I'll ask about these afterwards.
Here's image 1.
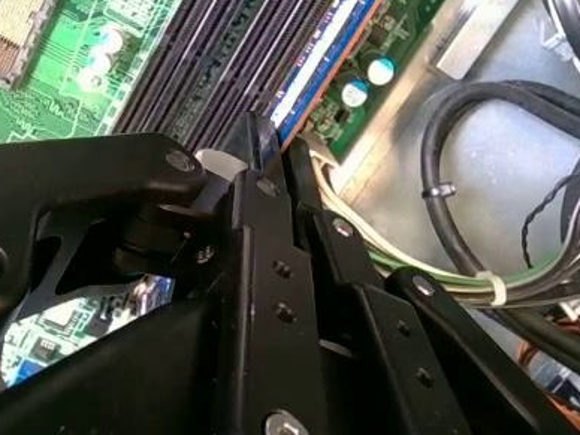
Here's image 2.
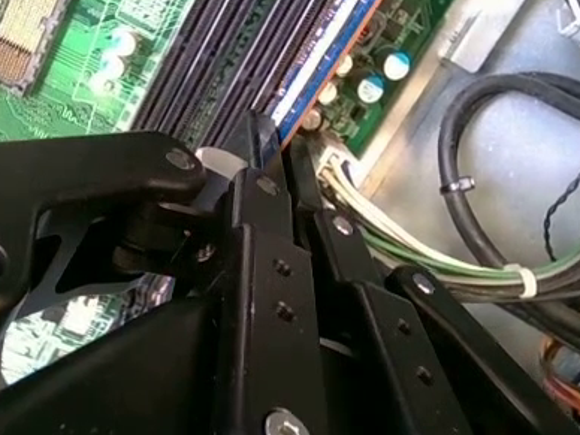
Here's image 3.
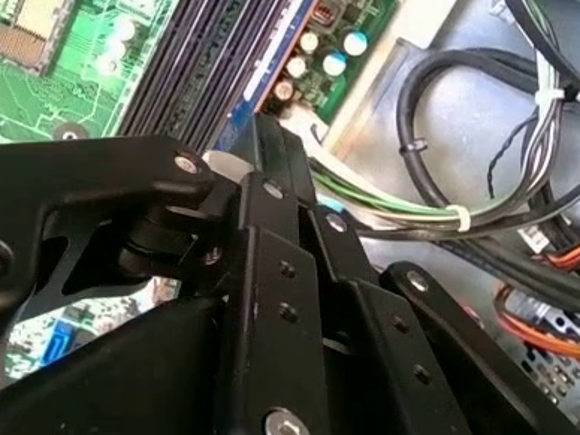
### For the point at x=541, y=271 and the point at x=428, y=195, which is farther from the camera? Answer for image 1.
The point at x=428, y=195

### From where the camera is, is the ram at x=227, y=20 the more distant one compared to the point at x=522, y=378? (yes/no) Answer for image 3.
Yes

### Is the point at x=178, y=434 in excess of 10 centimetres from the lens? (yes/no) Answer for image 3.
No

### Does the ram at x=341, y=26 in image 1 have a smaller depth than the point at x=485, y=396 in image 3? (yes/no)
No

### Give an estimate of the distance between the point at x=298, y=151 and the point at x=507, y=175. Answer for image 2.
9.6 centimetres

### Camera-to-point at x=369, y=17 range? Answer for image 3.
20.3 centimetres

